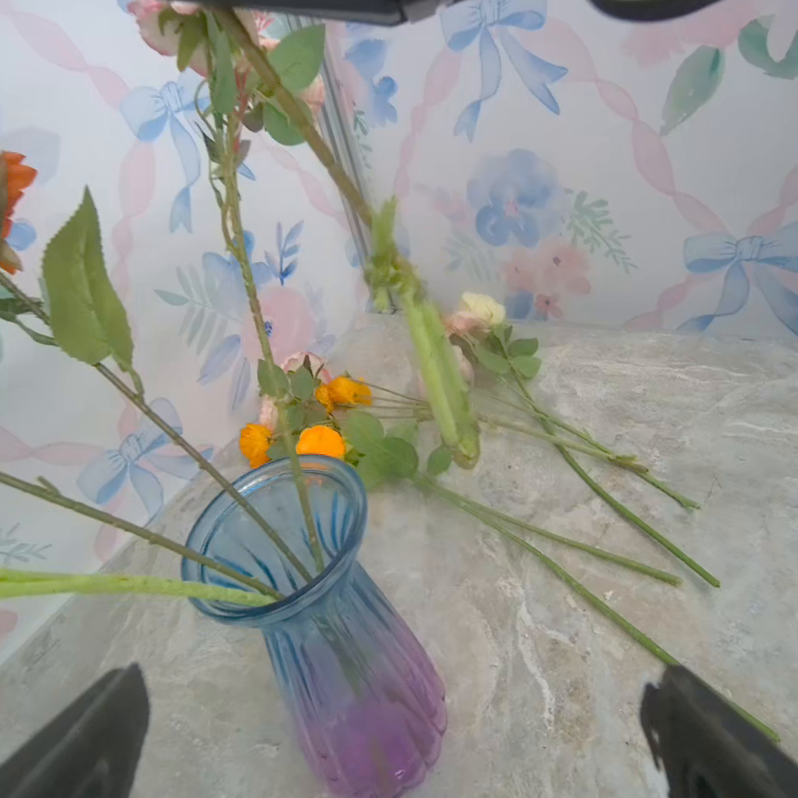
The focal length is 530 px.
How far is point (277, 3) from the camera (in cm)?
15.1
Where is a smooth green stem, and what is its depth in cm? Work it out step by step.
Location: (458, 500)
Edge pixels: (417, 483), (675, 585)
Size in the image = √((675 − 417)² + (585 − 483)²) = 277 px
True size ≈ 25.9 cm
Depth = focal length × true size / size in the image = 530 × 25.9 / 277 = 49.6 cm
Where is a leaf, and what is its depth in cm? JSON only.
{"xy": [88, 314], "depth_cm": 28.9}
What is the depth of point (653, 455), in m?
0.528
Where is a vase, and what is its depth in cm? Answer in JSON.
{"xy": [359, 683], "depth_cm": 30.5}
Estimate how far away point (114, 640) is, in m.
0.532
